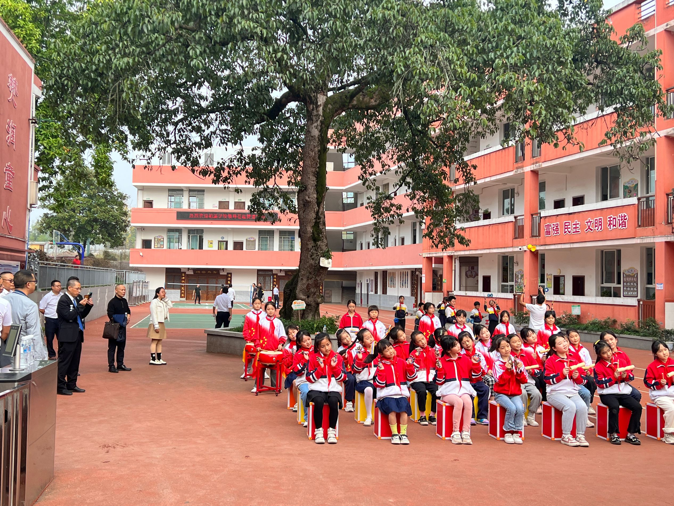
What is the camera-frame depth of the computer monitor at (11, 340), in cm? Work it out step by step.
Edge pixels: (16, 324), (8, 356)
Actual size across the view ≈ 26.8 cm
Size in the image = √((16 − 8)² + (356 − 324)²) = 33 px
Focal length ≈ 650 px
Depth = focal length × actual size ÷ size in the image = 650 × 26.8 ÷ 33 = 527.9 cm
